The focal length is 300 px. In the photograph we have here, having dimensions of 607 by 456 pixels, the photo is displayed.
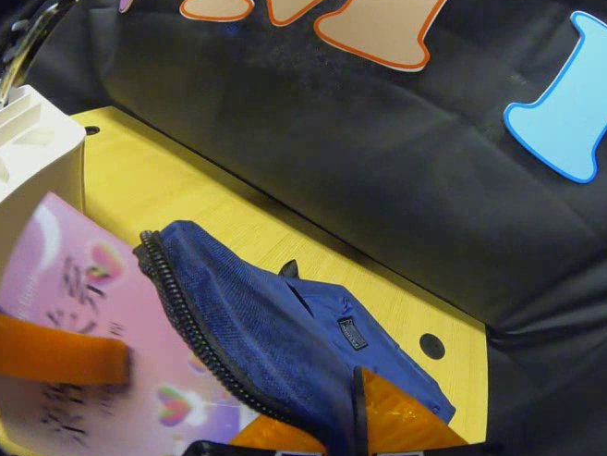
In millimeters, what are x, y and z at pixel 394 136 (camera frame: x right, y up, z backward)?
(113, 136, -355)

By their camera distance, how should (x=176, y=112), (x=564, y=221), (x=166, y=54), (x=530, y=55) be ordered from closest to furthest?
(x=530, y=55) → (x=564, y=221) → (x=166, y=54) → (x=176, y=112)

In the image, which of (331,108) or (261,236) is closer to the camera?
(331,108)

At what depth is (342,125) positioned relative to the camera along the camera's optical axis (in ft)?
1.240

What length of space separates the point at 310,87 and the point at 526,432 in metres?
0.897

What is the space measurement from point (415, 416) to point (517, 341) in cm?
54.8

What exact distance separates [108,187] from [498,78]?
0.590 metres

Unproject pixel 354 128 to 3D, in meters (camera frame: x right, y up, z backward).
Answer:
(0.064, 0.152, -0.373)

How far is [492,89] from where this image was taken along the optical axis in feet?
0.863

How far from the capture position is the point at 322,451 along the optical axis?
68 mm

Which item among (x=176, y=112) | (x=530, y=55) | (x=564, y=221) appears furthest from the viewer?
(x=176, y=112)

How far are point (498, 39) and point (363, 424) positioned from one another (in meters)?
0.413

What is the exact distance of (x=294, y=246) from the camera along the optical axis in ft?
1.598

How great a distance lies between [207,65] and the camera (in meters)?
0.400

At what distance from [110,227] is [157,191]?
0.126 m

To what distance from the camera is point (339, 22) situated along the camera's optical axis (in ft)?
0.939

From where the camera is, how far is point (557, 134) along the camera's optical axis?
24.9cm

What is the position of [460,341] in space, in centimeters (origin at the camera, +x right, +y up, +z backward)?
(26.6, -22.3, -42.5)

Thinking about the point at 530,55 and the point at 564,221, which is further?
the point at 564,221

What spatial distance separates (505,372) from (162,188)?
32.13 inches

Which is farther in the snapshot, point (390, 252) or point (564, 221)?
point (390, 252)

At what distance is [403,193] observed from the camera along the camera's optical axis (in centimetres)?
39.6

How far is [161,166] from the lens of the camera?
527 millimetres
